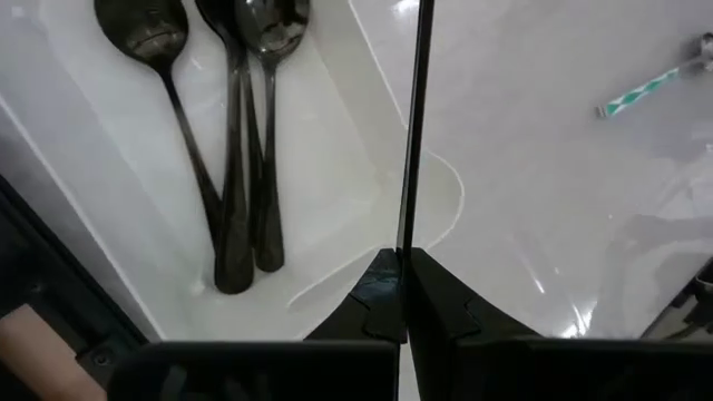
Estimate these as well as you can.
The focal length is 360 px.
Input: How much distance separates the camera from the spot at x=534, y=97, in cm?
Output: Depth: 28.1 cm.
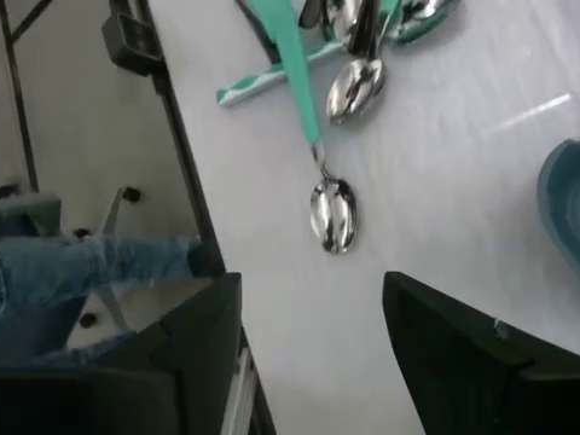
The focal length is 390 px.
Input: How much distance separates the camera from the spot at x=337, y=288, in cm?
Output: Depth: 30.1 cm.
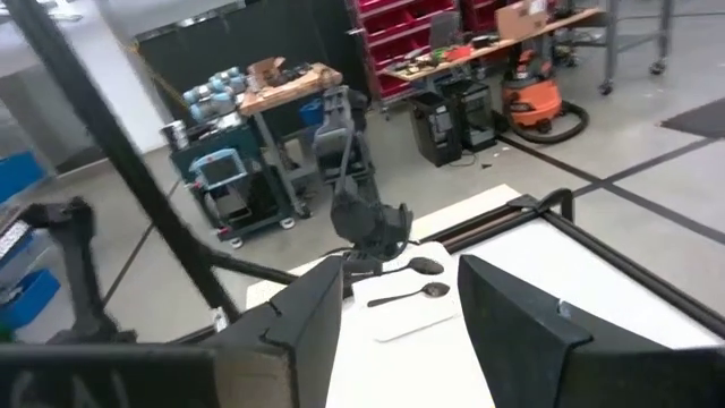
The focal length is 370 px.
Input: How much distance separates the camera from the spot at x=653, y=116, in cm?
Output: Depth: 275.2 cm.
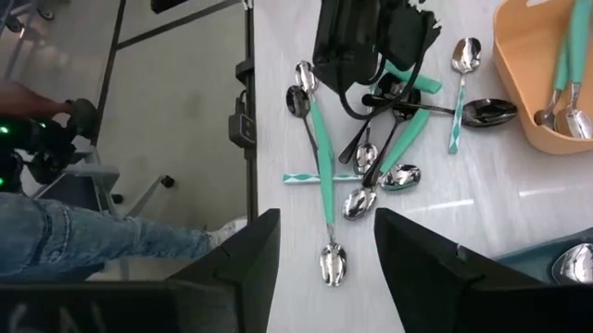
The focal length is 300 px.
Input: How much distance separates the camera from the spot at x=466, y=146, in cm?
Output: Depth: 40.7 cm.
